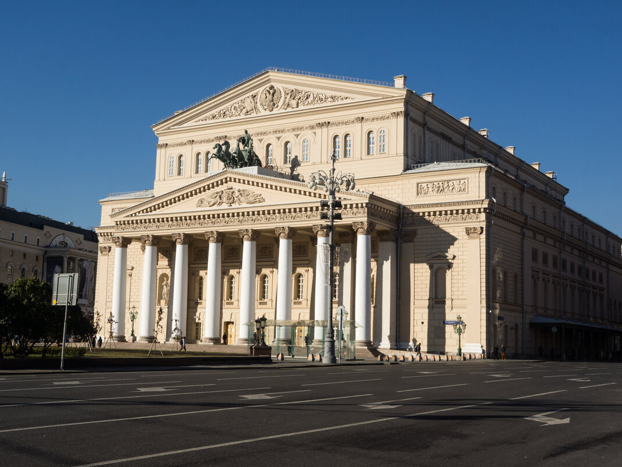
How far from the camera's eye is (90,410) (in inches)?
566

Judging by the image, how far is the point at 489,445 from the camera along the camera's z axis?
1165cm

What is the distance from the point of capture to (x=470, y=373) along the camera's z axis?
32.1m

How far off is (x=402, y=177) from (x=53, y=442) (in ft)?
165

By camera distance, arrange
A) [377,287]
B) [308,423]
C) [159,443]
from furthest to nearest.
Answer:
[377,287] → [308,423] → [159,443]

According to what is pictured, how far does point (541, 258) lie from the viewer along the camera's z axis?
2662 inches

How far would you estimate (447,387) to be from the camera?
23.2 meters

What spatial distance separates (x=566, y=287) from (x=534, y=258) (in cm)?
1005

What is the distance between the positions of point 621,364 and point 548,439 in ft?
155

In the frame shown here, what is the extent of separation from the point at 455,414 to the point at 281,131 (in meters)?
53.7

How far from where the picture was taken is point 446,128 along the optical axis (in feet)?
226

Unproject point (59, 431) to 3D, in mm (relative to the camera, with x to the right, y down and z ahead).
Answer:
(-3965, 3115, 11675)

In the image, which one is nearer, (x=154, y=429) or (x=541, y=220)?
(x=154, y=429)

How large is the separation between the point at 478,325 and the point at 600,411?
38.9 m

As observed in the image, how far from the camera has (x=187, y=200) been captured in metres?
62.4

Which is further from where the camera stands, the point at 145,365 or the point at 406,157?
the point at 406,157

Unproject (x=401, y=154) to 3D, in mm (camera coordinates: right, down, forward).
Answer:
(7381, -6454, 60726)

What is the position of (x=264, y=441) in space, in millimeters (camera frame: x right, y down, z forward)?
(-718, 3188, 11426)

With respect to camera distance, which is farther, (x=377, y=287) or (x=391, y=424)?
(x=377, y=287)

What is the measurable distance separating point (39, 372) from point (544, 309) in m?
51.2

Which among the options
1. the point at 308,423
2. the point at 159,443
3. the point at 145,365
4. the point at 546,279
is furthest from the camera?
the point at 546,279

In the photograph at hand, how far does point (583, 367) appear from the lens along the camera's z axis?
44.9m

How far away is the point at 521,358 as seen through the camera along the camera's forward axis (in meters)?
60.8
